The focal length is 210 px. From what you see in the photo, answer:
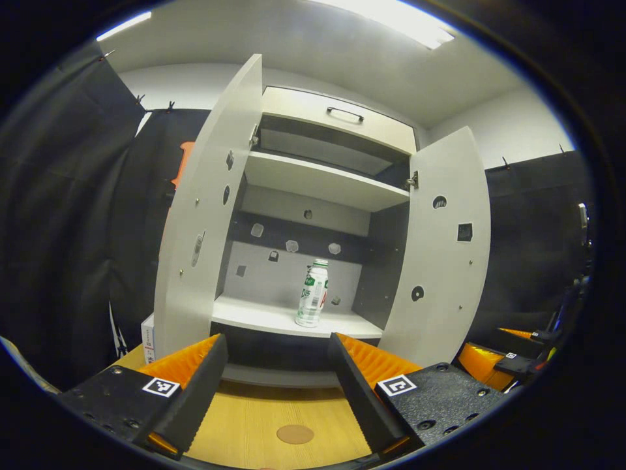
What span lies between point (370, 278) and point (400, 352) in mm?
335

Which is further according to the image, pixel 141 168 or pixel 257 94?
pixel 141 168

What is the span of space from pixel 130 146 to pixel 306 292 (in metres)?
1.142

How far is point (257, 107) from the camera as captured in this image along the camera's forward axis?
0.398m

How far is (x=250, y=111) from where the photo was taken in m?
0.340

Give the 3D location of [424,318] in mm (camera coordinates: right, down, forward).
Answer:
(258, 206, 384)

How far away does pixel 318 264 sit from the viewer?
0.518 metres

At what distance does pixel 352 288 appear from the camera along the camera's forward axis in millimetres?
782

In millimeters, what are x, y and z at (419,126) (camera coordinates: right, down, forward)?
(1080, -1169, 1566)

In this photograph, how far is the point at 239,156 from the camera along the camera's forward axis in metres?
0.374

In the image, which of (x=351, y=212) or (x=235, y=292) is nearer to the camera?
(x=235, y=292)

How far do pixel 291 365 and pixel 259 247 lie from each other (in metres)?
0.468

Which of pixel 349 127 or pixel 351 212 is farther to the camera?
pixel 351 212

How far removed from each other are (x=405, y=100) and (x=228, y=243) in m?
1.878

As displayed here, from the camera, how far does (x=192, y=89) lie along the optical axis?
89.0cm

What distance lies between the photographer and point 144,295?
73.2 cm

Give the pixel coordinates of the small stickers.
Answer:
(464, 232)

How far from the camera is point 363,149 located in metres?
0.614
